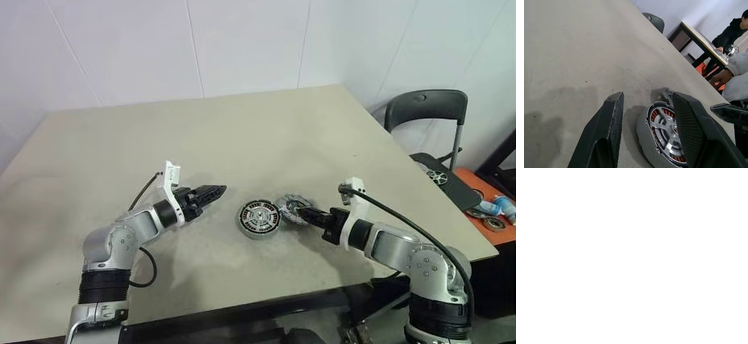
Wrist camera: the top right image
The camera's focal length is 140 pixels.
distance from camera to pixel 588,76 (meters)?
The depth is 0.197 meters.
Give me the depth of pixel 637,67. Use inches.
Approximately 11.7 inches.
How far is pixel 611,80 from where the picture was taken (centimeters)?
I'd say 22.0 centimeters.
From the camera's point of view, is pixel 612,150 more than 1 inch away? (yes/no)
Yes
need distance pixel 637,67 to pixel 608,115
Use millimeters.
They're about 233 millimeters apart.
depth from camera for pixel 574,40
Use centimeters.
22.8 centimeters.
